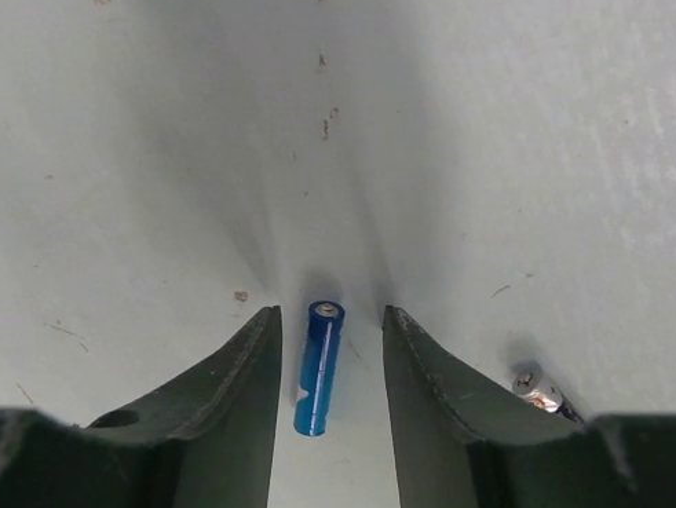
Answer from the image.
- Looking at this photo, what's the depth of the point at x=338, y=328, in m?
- 0.152 metres or so.
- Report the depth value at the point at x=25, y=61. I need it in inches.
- 5.8 inches.
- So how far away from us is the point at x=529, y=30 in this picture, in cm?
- It's about 11.9 centimetres away.
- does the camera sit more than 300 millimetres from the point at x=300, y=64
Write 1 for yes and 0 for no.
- 0
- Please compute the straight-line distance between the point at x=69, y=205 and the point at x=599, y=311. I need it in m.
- roughly 0.154 metres
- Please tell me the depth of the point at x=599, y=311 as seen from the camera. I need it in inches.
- I'd say 5.4 inches.
